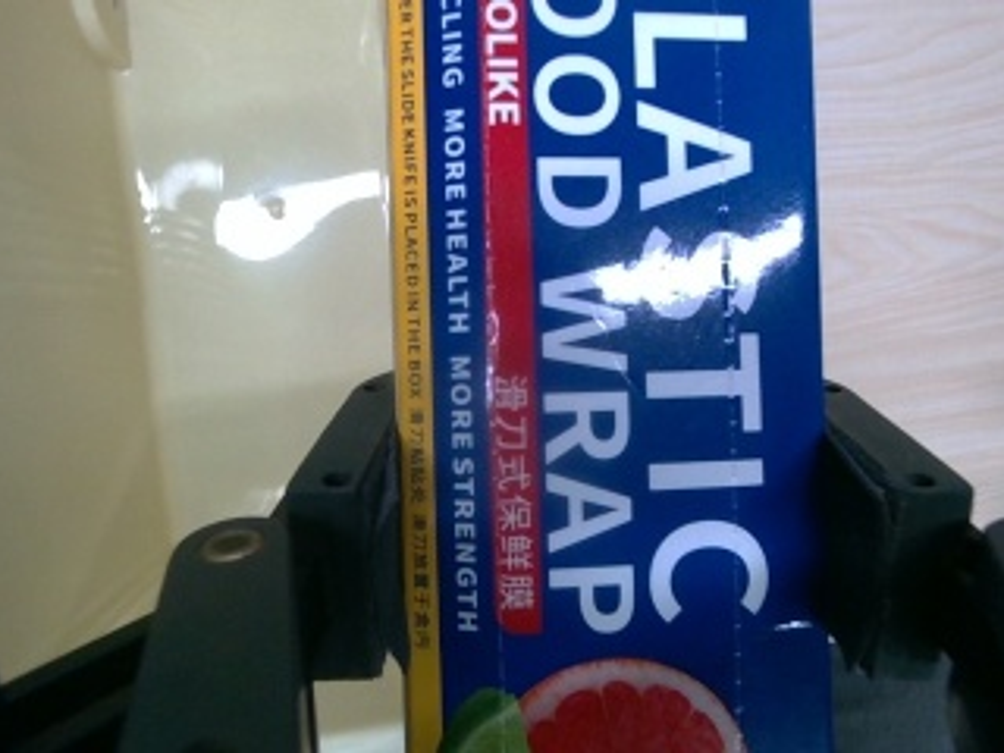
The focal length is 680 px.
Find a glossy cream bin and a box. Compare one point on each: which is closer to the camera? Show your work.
Glossy cream bin: at (127, 152), depth ~ 32.9 cm
Box: at (607, 340), depth ~ 8.4 cm
Comparison: 8.4 < 32.9
Closer to the camera: box
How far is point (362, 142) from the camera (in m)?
0.351
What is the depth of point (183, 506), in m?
0.349
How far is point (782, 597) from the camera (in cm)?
8.5
